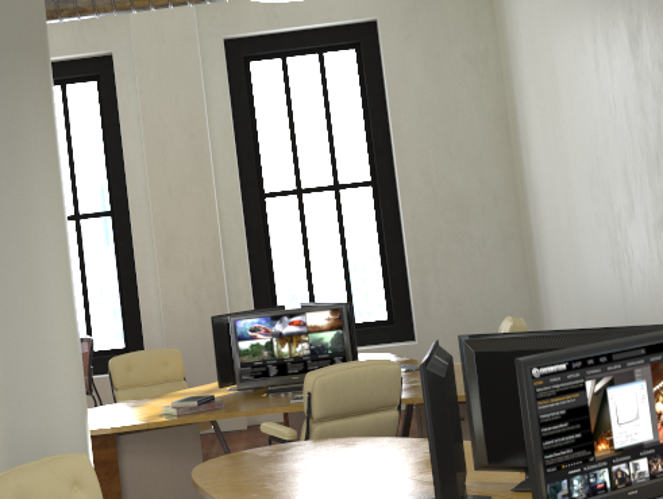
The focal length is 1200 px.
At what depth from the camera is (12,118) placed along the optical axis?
5.52 m

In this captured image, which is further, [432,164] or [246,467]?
[432,164]

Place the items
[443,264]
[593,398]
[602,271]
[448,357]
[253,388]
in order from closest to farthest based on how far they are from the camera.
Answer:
[593,398] → [448,357] → [253,388] → [602,271] → [443,264]

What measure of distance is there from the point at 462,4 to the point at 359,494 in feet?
27.7

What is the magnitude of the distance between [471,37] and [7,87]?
7.48 meters

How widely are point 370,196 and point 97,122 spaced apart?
4.74 meters

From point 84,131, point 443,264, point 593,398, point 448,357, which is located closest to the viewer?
point 593,398

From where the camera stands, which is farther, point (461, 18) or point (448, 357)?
point (461, 18)

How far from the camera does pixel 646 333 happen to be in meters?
4.25

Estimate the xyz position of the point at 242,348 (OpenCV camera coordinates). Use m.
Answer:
(-0.62, 0.67, 8.18)

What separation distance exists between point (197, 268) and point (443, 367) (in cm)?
807

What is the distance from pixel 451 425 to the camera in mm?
3886

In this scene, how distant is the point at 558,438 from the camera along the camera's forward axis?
12.0 feet

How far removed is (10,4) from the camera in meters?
5.55

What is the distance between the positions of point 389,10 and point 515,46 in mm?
1457

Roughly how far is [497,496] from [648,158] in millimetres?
4074

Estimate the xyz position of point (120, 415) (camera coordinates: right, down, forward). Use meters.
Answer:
(-1.38, 1.09, 7.80)

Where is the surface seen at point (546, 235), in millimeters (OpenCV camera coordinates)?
(1926, -131, 11187)

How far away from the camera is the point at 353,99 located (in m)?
20.2

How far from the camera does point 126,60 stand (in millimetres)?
12125

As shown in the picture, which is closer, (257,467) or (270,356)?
(257,467)

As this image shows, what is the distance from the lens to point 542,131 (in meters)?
10.8

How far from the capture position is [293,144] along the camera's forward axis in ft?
41.0
